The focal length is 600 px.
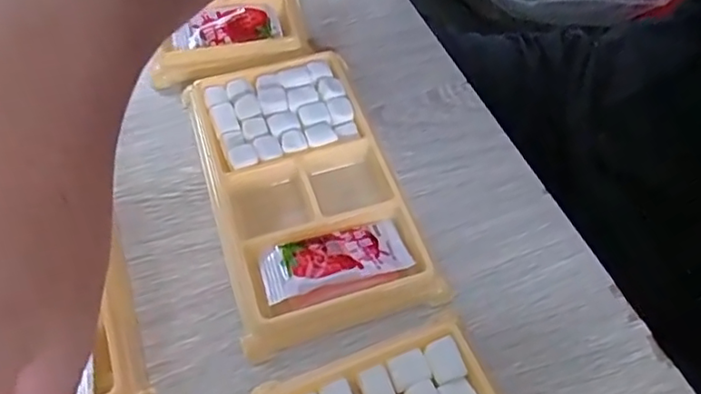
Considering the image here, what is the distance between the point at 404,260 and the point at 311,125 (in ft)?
0.246

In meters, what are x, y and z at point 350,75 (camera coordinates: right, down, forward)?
(0.000, -0.059, 0.293)

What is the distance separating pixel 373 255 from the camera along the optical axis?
228mm

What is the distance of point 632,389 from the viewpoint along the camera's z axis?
212mm

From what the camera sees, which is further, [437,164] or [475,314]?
[437,164]

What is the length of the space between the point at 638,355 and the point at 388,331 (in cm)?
9.1

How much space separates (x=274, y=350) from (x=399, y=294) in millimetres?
50

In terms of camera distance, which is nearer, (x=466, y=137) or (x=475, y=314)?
(x=475, y=314)

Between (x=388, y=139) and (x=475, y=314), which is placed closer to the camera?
(x=475, y=314)

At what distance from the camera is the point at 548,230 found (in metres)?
0.247

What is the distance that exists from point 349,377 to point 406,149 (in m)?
0.108

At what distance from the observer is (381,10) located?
32.0cm

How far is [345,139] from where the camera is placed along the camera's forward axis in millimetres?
257

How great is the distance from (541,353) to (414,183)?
3.36 inches

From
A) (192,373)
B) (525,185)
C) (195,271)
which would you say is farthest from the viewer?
(525,185)

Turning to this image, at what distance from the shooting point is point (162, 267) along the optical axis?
0.234 meters

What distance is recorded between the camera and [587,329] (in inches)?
8.80

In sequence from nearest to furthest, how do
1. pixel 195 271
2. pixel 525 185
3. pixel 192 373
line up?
1. pixel 192 373
2. pixel 195 271
3. pixel 525 185

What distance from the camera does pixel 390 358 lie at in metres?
0.207

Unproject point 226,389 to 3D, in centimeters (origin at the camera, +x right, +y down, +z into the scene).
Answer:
(-4.3, 6.7, 21.0)

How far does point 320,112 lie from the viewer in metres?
0.266

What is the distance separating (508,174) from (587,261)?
0.162 feet

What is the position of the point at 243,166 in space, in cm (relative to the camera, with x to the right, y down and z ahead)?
(-4.4, -1.3, 24.7)
